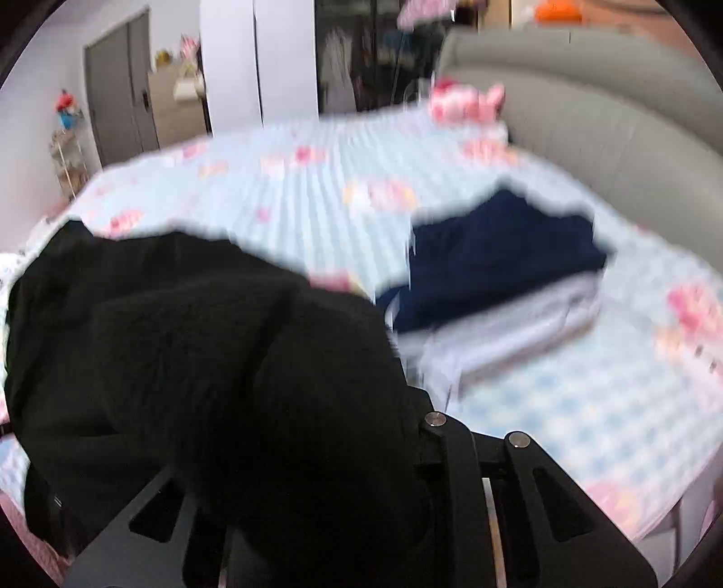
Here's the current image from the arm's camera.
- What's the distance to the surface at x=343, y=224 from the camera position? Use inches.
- Looks like 17.0 inches.
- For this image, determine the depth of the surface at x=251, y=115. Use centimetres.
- 149.1 centimetres from the camera.
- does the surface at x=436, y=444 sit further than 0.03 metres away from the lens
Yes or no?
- yes
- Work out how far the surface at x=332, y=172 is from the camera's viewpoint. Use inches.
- The surface at x=332, y=172 sits about 22.7 inches away.
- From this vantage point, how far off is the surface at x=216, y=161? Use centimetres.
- About 74.2 centimetres from the camera.
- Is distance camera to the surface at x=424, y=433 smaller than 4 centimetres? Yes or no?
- no
